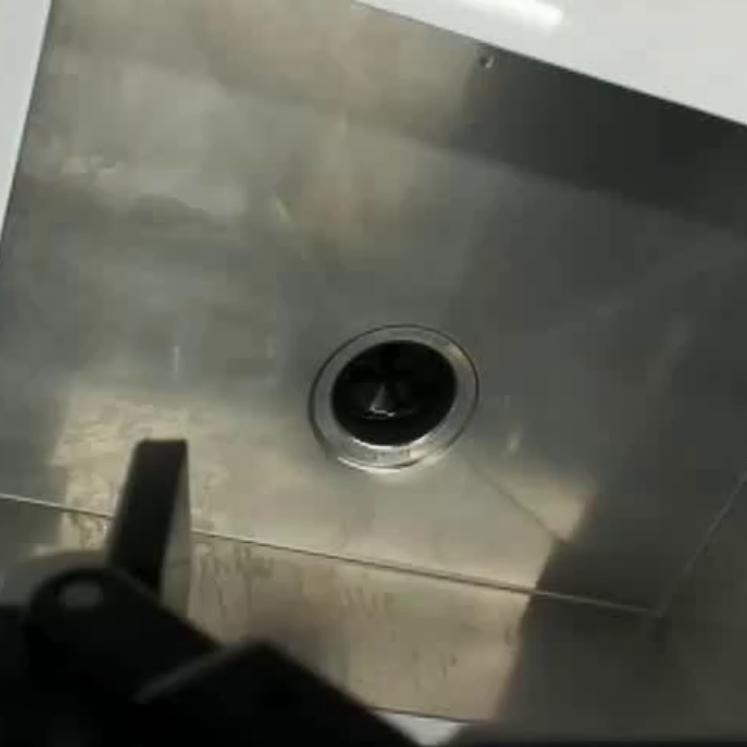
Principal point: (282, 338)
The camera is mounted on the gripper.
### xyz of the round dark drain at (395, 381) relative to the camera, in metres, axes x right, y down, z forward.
(0.075, 0.027, 0.777)

